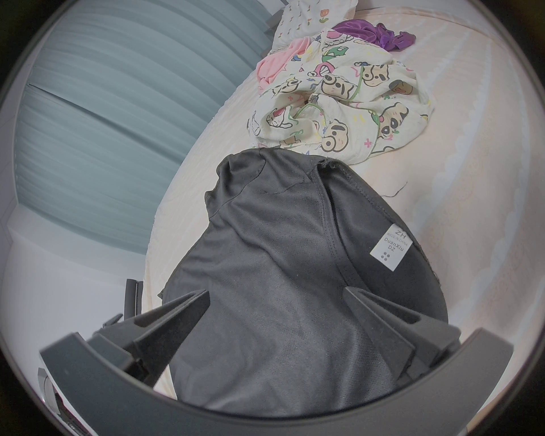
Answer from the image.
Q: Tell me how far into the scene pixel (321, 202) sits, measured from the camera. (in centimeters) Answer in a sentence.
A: The estimated depth of pixel (321, 202) from the camera is 14.5 centimeters.
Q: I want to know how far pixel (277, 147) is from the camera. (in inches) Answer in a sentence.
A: In camera coordinates, pixel (277, 147) has a depth of 8.1 inches.
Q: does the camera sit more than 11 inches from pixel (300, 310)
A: no
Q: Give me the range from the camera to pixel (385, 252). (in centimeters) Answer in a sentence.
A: Along the camera's viewing axis, pixel (385, 252) is 9.6 centimeters out.
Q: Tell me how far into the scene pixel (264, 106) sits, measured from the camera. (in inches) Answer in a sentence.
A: From the lens, pixel (264, 106) is about 6.0 inches away.
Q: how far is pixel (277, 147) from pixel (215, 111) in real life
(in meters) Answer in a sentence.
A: The real-world distance between pixel (215, 111) and pixel (277, 147) is approximately 1.319 meters.
